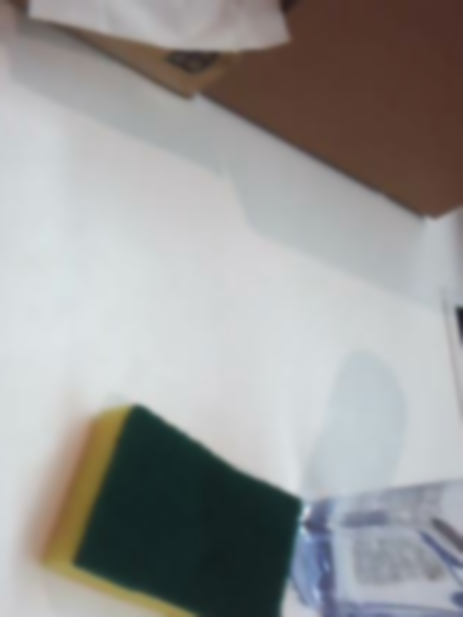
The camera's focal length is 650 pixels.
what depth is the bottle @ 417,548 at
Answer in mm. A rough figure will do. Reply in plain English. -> 277 millimeters.
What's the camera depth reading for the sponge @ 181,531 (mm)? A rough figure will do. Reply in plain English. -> It's roughly 263 millimeters from the lens.
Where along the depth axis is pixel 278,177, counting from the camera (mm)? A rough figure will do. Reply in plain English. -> 431 millimeters from the camera.
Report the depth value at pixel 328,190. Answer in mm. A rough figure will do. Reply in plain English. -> Roughly 464 millimeters.
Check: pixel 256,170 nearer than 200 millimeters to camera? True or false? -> False.
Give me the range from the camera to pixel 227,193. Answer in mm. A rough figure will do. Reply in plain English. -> Roughly 394 millimeters.
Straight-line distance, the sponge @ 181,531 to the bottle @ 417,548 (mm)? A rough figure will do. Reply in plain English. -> It's about 100 millimeters.
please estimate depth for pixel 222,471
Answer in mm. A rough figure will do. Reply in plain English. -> About 285 millimeters from the camera.
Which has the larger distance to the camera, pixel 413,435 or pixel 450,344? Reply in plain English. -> It would be pixel 450,344.
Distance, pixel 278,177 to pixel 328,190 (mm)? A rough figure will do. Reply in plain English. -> I get 50 millimeters.
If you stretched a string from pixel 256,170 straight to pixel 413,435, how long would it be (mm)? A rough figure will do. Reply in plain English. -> roughly 201 millimeters
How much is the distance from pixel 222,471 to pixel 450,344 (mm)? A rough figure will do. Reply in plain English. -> The distance is about 282 millimeters.
